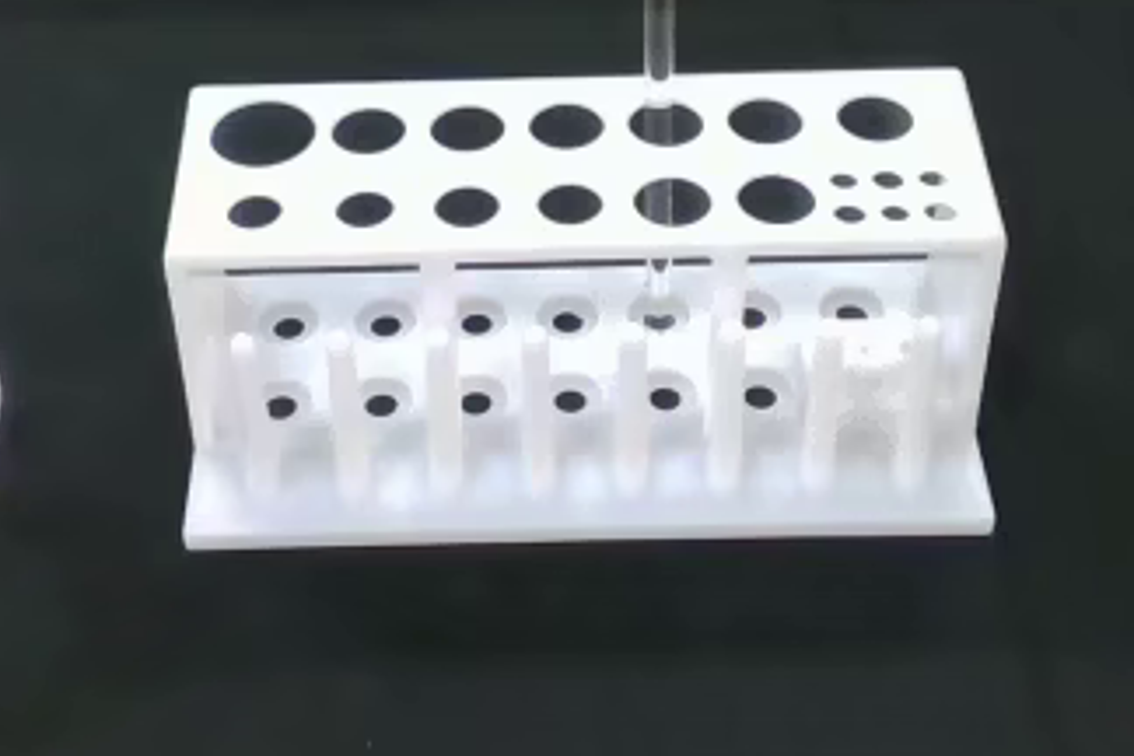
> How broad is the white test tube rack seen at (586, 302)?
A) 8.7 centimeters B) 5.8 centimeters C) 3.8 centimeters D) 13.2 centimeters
D) 13.2 centimeters
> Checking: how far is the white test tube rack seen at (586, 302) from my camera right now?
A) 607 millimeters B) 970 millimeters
A) 607 millimeters
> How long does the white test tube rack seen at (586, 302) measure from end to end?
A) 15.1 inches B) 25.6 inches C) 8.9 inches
C) 8.9 inches
